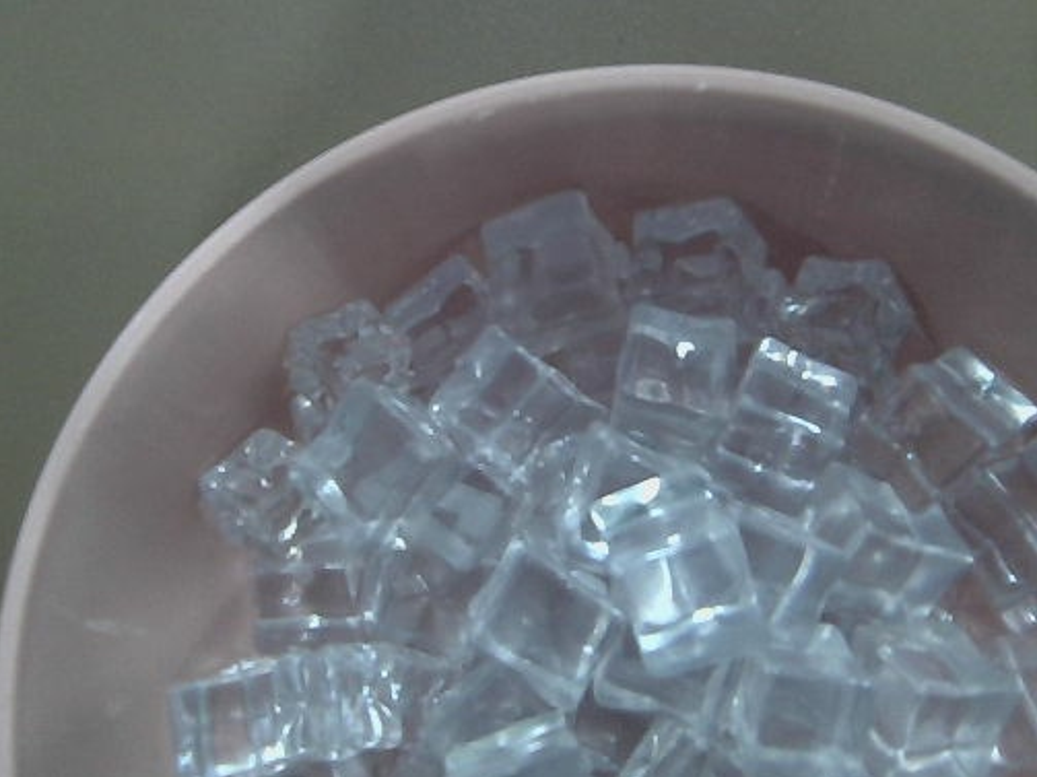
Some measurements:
The camera is separated from the ice at x=677, y=357 by 182 mm.
From the image, the width of the ice at x=677, y=357 is estimated at 22 mm.
